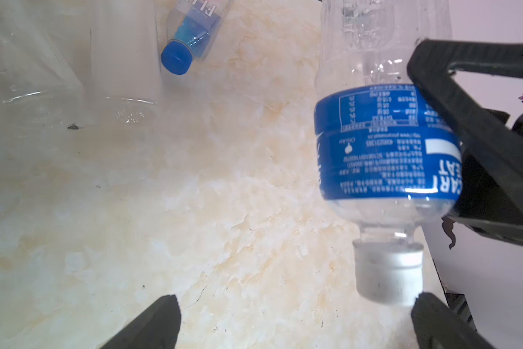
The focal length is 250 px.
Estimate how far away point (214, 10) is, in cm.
31.9
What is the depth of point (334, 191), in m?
0.108
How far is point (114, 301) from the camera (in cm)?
22.2
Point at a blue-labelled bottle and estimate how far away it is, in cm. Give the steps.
Position in the image: (388, 145)
Edges: (316, 135), (446, 125)
Size in the image = sqrt((446 - 316)^2 + (135 - 125)^2) = 130 px
Physical size: about 5.4 cm
Depth = focal length * physical size / size in the image = 250 * 5.4 / 130 = 10.4 cm
